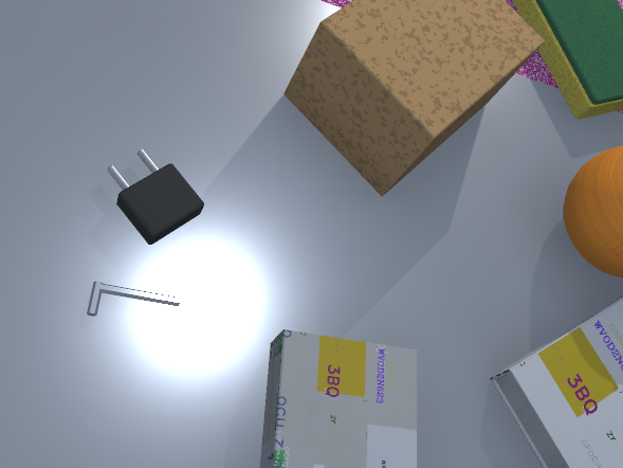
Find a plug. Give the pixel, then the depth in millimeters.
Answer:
[157, 200], 410 millimeters

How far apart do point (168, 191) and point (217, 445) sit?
132 millimetres

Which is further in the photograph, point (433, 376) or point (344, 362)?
point (433, 376)

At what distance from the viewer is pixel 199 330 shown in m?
0.41

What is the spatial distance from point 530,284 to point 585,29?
0.656 ft

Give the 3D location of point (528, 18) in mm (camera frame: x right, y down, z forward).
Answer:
(158, -157, 566)

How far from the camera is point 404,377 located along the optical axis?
401 mm

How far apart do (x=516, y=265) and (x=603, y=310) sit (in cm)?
5.7

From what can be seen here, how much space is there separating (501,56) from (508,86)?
0.10 meters

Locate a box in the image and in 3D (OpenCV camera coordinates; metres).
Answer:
[409, 65], at (0.053, -0.092, 0.424)

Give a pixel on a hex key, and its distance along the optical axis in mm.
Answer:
(126, 293), 397 mm

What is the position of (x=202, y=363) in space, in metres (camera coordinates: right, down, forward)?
(-0.055, 0.065, 0.399)

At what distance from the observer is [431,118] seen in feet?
1.36

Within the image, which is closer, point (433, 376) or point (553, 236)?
point (433, 376)

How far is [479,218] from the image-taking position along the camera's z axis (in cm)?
49.0

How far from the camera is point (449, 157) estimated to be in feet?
1.65

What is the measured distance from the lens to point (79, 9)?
0.46m

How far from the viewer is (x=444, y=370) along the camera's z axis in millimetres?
440

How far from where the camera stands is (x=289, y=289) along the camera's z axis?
430 millimetres

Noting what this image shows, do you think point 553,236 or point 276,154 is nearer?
point 276,154
